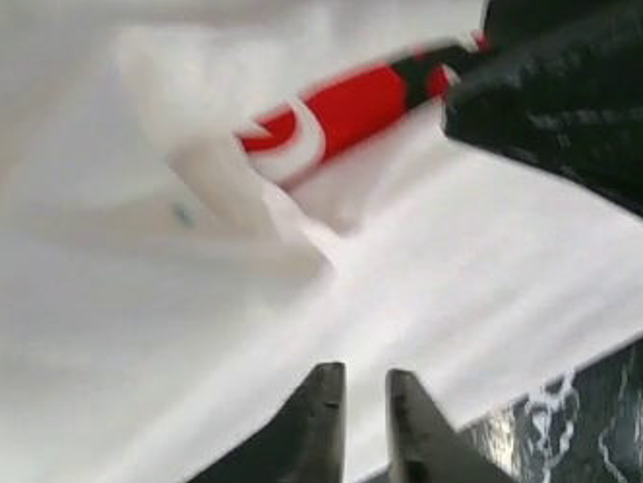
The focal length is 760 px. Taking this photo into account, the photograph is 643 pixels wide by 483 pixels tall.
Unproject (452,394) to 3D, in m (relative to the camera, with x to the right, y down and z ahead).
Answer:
(0.045, 0.053, 0.255)

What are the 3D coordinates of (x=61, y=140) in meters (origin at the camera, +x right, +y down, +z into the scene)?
(-0.053, -0.020, 0.160)

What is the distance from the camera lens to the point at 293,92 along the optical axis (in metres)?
0.186

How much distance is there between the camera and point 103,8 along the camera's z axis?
169 mm

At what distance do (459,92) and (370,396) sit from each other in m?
0.065

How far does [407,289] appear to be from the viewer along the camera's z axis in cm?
23.3

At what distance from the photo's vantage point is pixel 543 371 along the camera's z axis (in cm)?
27.0

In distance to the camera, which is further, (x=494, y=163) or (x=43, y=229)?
(x=494, y=163)

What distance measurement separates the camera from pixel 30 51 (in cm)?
16.6

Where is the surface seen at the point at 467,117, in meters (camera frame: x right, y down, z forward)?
(0.029, -0.024, 0.150)

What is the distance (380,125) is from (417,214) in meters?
0.028

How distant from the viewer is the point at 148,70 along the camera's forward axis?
162 millimetres

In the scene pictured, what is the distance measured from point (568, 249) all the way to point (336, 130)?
0.097 metres

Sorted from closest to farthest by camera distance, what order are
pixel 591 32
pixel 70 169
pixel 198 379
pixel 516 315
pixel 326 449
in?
pixel 326 449 → pixel 591 32 → pixel 70 169 → pixel 198 379 → pixel 516 315

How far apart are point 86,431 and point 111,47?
103 mm

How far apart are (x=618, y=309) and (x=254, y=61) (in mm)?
173

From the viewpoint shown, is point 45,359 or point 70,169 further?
point 45,359

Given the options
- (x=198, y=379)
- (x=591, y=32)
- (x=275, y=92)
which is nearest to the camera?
(x=591, y=32)

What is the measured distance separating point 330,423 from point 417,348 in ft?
0.461

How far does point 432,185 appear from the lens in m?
0.218

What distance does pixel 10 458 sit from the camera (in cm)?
19.8

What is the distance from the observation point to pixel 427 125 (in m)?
0.209

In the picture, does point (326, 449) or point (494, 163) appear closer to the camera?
point (326, 449)
